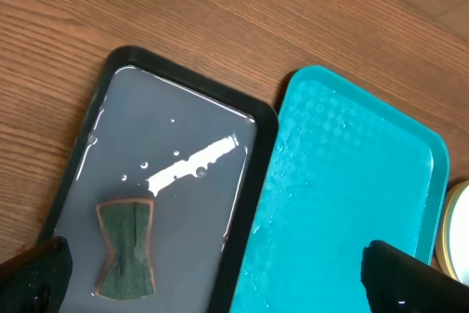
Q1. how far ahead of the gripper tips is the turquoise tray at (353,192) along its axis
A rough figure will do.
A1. Close to 0.26 m.

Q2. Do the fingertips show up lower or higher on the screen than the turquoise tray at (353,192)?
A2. The fingertips are lower in the picture.

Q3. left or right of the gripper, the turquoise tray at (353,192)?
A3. Looks like right.

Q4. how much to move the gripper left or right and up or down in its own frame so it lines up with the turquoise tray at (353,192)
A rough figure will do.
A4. It's 0.18 m to the right and 0.16 m down in the gripper's frame.

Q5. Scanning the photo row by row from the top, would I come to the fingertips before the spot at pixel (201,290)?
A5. Yes.

